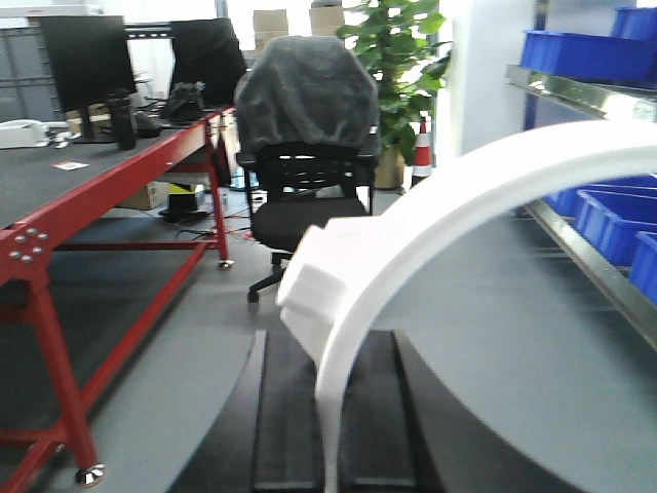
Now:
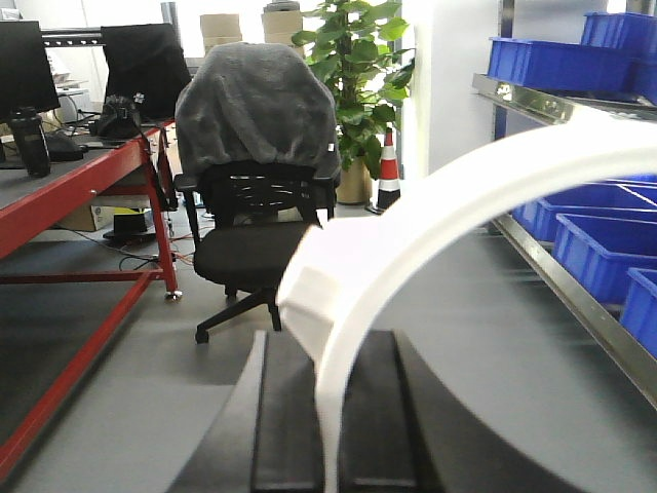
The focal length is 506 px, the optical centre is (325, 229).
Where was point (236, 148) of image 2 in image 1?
[288, 130]
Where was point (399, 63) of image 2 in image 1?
[436, 55]
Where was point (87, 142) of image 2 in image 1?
[160, 123]
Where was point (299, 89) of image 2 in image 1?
[346, 77]
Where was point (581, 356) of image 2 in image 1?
[599, 322]
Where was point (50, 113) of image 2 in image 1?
hidden
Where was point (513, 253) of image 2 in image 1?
[541, 232]
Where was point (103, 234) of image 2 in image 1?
[158, 212]
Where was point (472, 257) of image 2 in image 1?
[500, 236]
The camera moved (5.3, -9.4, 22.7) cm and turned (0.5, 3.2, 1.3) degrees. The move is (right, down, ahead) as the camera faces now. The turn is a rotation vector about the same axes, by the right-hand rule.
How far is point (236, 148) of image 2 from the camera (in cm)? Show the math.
In image 1: (288, 130)
Lens distortion: small
With the camera's turn undone = (288, 130) rotated by (-0.5, -3.2, -1.3) degrees = (257, 135)
Disparity in x = 257 - 236 = 21 px
Pixels from centre = 257 - 325 = -68 px
Depth = (focal length · move right - pixels from centre · move ahead) / disparity = (506 · 5.3 - (-68) · 22.7) / 21 = (2681.8 - (-1543.6)) / 21 = 4225.4 / 21 = 201.2 cm
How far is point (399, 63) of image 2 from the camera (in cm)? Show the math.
In image 1: (436, 55)
Lens distortion: small
With the camera's turn undone = (436, 55) rotated by (-0.5, -3.2, -1.3) degrees = (403, 60)
Disparity in x = 403 - 399 = 4 px, too small to triangulate
Depth by eye ≈ 303.6 cm
